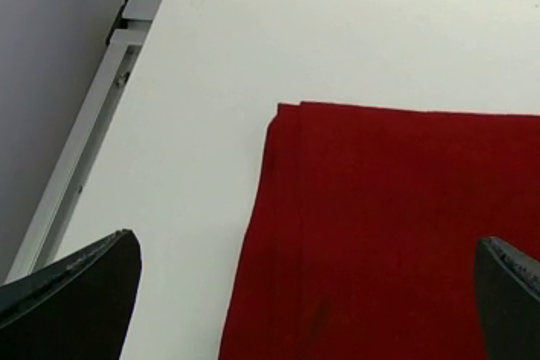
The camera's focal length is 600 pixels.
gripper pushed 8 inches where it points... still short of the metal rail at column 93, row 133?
No.
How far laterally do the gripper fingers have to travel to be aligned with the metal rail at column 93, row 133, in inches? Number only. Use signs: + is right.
-4.4
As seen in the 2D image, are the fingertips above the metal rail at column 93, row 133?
No.
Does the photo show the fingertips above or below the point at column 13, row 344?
Above.
